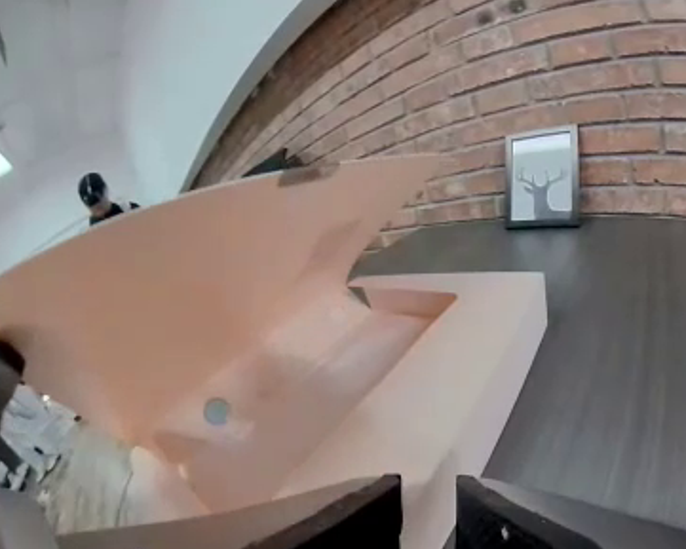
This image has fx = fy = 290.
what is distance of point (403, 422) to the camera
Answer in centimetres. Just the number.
13.2

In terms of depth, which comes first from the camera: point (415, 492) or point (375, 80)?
point (415, 492)

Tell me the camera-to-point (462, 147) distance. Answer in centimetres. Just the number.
63.4

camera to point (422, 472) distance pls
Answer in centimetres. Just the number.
10.8

